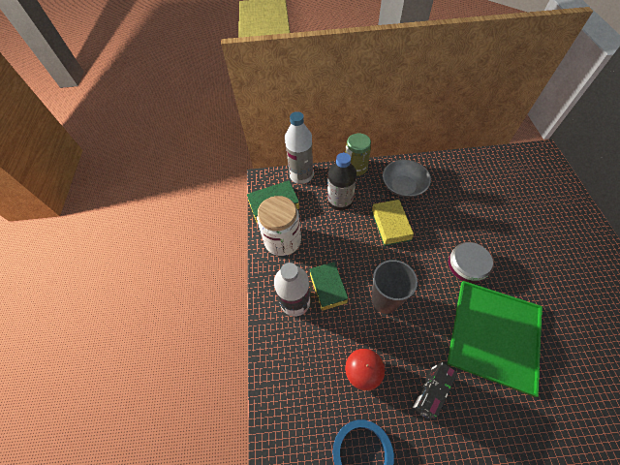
From this vantage point, how far off is the cup at (392, 285) in centimetres?

The camera is separated from the cup at (392, 285) by 68.6 centimetres.

The can at (471, 263) is less than 40 centimetres from camera, true? (Y/N)

N.

Measured from the camera, is the surface at (15, 352) farther than the bottle at (341, 183)? (Y/N)

Y.

the depth at the jar at (279, 225) in centimetres?

From the lens, the jar at (279, 225) is about 66.1 centimetres away.

Check which of the surface at (432, 202) and the surface at (376, 151) is farther from the camera.

In terms of distance to the camera, between the surface at (432, 202) and the surface at (376, 151) the larger belongs to the surface at (376, 151).

For this image, determine the depth of the surface at (142, 276). I need it in centimetres.

The distance from the camera to the surface at (142, 276) is 168.3 centimetres.

What distance is the surface at (364, 259) from the camera at in centimetres?

From the lens, the surface at (364, 259) is about 75.0 centimetres away.

camera distance: the surface at (374, 151) less than the surface at (558, 348)? (Y/N)

N.

